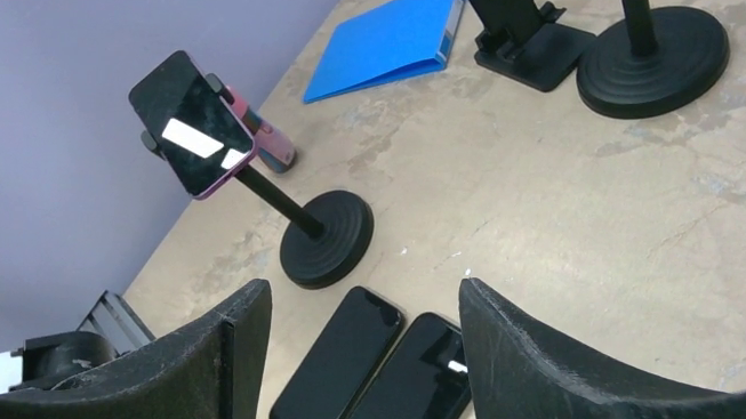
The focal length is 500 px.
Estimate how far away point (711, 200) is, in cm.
33.4
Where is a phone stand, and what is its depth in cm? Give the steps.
Pixel: (655, 61)
Opposite edges: (606, 30), (725, 67)
Size in the image = sqrt((725 - 606)^2 + (67 - 30)^2) = 125 px
Physical size ≈ 10.4 cm
Depth = focal length * physical size / size in the image = 500 * 10.4 / 125 = 41.6 cm
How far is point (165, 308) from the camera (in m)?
0.63
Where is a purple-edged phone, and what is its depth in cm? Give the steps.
Pixel: (208, 146)
Opposite edges: (159, 150), (222, 99)
Size in the image = sqrt((222 - 159)^2 + (150 - 99)^2) = 81 px
Physical size ≈ 6.9 cm
Depth = focal length * physical size / size in the image = 500 * 6.9 / 81 = 42.6 cm
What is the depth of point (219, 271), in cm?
60.7
